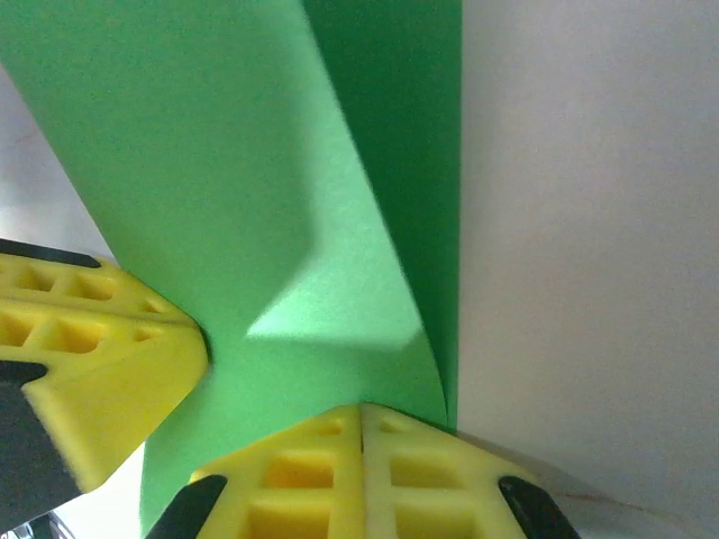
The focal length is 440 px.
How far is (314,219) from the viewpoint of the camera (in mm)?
83

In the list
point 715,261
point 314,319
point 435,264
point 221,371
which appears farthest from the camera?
point 221,371

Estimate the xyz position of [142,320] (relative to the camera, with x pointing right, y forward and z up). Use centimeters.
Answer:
(-5.4, 11.0, -1.3)

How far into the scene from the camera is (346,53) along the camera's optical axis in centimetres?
6.9

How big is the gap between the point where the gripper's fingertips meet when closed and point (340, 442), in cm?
2.2

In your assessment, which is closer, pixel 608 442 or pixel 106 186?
pixel 608 442

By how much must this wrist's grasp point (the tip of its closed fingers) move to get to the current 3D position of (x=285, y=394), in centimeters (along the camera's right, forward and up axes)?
(-1.8, 1.2, 0.4)

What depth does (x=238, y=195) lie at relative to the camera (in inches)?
3.68

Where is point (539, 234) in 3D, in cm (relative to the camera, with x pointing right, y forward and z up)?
(2.5, 6.1, 0.5)

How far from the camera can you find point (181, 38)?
89mm

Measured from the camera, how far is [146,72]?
0.098 metres

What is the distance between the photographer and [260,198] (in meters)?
0.090

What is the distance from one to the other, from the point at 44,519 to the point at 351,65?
39.3cm

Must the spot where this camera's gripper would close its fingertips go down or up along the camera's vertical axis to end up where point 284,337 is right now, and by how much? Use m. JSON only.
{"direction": "up", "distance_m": 0.018}

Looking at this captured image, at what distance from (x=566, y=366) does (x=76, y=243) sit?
149 millimetres

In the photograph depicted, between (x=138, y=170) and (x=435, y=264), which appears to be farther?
(x=138, y=170)

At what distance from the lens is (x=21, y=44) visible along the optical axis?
12.3cm

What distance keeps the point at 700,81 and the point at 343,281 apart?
0.058 meters

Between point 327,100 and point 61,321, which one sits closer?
point 327,100

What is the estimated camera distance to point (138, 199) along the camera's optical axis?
0.378 ft

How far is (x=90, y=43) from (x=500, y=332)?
116 mm

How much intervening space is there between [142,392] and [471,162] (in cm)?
9.1

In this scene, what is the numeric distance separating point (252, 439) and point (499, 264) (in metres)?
0.088

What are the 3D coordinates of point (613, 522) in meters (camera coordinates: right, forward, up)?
(0.040, 0.068, -0.039)

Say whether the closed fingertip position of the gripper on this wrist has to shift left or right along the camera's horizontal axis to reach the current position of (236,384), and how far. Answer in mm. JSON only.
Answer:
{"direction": "left", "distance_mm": 33}

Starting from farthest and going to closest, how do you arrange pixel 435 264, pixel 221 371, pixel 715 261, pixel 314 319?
1. pixel 221 371
2. pixel 314 319
3. pixel 435 264
4. pixel 715 261

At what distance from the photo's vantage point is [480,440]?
0.077 meters
